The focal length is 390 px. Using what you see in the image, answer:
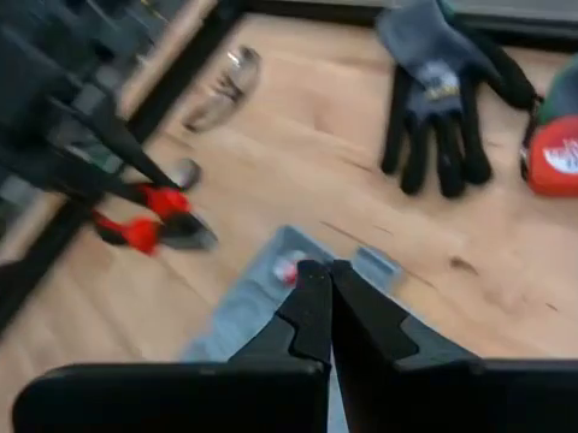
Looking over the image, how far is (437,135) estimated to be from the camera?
0.341 meters

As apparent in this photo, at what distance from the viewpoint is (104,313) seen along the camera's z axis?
47.1cm

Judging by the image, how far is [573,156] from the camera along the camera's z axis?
0.880 feet

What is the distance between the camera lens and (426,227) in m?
0.321

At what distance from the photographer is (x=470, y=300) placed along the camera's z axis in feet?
0.921

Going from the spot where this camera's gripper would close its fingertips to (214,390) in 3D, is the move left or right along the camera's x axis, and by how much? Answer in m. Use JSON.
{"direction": "left", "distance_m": 0.019}

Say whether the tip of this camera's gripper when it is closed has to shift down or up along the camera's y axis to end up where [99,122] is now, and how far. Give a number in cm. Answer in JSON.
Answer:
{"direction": "up", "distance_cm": 7.9}

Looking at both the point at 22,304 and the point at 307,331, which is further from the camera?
the point at 22,304

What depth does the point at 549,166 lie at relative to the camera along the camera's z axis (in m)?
0.275

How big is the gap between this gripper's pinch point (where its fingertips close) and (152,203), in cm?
18.8

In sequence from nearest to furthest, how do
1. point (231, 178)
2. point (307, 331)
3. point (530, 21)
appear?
point (307, 331) → point (530, 21) → point (231, 178)

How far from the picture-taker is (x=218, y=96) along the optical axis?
546mm

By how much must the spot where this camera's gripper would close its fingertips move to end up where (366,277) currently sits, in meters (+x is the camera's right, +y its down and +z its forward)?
(0.053, 0.032, 0.216)

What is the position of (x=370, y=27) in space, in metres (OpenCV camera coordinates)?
(0.097, -0.225, 0.461)

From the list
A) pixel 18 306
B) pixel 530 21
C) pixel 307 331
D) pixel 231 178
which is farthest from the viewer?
pixel 18 306

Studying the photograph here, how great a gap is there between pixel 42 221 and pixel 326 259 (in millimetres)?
499

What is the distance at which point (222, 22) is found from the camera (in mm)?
609

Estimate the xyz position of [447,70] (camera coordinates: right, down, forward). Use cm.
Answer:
(14.8, -13.6, 36.0)

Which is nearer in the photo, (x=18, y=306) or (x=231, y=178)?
(x=231, y=178)

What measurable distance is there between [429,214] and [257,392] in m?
0.315

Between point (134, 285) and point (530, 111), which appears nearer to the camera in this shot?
point (530, 111)

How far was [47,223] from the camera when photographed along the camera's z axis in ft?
1.974

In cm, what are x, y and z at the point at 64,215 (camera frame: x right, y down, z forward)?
(-33.7, -0.1, 58.7)

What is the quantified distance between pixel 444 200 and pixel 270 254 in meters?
0.162

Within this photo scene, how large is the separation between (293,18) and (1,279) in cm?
55.1

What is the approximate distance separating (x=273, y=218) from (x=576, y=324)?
26.5 cm

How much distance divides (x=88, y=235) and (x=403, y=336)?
0.585 m
